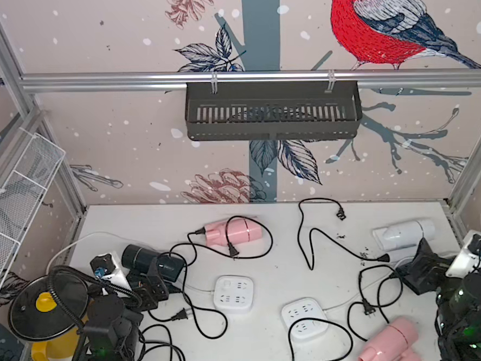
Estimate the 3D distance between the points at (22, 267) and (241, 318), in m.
0.564
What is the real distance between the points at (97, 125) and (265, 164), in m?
0.481
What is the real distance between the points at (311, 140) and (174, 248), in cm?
48.8
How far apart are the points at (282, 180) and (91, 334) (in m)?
0.781
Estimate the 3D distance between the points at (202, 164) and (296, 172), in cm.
28.6
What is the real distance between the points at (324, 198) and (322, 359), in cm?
53.6
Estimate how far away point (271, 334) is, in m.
0.949
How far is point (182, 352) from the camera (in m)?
0.923
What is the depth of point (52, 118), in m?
1.040
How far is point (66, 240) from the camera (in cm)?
121.0
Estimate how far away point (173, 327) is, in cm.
96.8
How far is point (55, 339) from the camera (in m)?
0.816
